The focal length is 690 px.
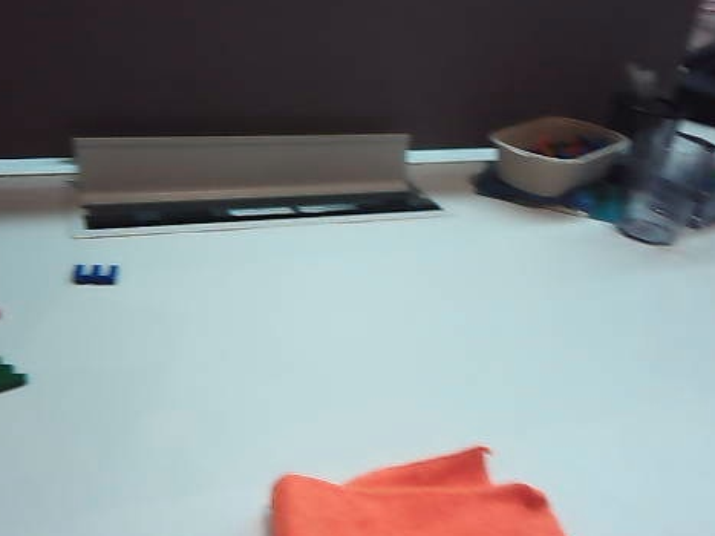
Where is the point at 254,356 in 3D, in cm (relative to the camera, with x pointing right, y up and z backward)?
(-7.3, -6.3, -49.0)

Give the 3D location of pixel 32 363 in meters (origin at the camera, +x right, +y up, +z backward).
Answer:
(-0.216, -0.064, -0.453)

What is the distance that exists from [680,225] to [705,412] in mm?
302

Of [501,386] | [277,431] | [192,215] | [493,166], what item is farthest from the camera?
[493,166]

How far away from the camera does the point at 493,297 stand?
60.4 centimetres

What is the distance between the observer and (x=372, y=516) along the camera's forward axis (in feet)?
1.176

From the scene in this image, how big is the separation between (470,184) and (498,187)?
0.038 meters

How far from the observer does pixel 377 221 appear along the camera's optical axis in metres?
0.718

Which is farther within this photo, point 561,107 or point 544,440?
point 561,107

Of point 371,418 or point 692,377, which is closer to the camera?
point 371,418

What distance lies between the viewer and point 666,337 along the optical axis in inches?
22.80

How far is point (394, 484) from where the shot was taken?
383mm

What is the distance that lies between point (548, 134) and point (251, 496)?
65.5 centimetres

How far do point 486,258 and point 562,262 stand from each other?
76 millimetres

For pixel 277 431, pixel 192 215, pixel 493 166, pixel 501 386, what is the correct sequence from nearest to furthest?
pixel 277 431 < pixel 501 386 < pixel 192 215 < pixel 493 166

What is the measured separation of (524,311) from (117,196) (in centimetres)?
41.3

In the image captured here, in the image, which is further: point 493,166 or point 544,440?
point 493,166

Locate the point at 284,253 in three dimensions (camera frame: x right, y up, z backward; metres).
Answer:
(-0.067, 0.013, -0.633)

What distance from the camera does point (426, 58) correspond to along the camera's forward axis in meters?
0.807

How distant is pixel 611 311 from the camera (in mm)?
606

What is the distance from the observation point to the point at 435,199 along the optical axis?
0.786 m

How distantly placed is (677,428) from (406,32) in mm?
505

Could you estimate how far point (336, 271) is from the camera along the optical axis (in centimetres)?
61.2
